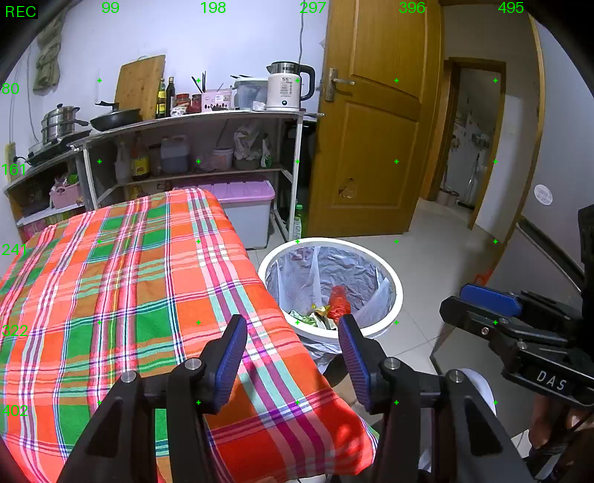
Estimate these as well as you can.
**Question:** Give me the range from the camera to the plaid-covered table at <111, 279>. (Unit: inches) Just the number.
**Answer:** 9.7

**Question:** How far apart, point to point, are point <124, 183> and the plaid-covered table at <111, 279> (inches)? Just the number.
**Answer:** 43.6

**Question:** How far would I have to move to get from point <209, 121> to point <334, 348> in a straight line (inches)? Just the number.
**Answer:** 52.6

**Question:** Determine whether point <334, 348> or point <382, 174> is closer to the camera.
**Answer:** point <334, 348>

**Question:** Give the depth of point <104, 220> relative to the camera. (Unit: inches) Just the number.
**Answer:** 14.7

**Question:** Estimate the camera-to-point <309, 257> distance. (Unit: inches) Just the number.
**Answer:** 18.6

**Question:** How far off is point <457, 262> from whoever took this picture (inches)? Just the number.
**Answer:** 52.6

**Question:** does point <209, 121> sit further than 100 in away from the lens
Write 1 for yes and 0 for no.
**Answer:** 0

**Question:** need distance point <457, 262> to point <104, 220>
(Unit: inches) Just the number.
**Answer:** 73.6

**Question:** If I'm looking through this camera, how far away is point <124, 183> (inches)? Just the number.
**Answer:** 38.3

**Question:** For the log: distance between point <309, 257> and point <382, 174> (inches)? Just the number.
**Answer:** 40.7

